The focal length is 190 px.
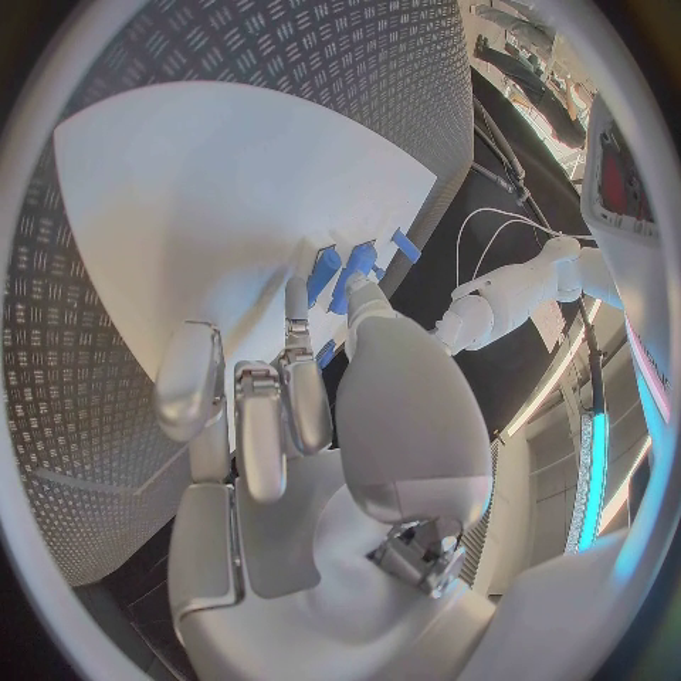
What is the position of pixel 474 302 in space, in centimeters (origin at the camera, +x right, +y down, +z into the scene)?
(25.6, -5.3, 29.5)

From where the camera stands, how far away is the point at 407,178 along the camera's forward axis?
0.18 m

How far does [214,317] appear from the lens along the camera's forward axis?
9.8cm

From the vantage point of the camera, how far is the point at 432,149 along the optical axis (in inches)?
6.92

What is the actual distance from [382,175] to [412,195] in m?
0.11

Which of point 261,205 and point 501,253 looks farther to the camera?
point 501,253

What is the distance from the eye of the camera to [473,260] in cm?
60.7

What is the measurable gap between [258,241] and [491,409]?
129.1 centimetres

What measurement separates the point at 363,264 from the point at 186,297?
0.419 ft

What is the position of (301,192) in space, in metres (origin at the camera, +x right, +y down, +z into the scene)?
(-0.018, -0.064, 0.092)

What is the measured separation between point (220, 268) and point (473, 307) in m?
0.37

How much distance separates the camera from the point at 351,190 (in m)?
0.12

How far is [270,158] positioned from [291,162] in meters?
0.01

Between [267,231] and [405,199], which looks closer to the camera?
[267,231]

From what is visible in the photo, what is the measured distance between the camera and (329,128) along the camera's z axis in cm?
7.5

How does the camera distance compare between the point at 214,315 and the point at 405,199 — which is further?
the point at 405,199

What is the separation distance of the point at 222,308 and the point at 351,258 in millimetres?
100

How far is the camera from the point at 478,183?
19.37 inches

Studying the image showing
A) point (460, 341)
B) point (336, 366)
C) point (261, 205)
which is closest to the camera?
point (261, 205)

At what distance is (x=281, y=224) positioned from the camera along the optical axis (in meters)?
0.10

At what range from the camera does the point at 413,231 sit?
1.205 feet

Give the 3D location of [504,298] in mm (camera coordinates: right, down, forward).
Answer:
(321, -62, 276)

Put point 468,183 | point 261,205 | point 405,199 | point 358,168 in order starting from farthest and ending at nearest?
point 468,183
point 405,199
point 358,168
point 261,205
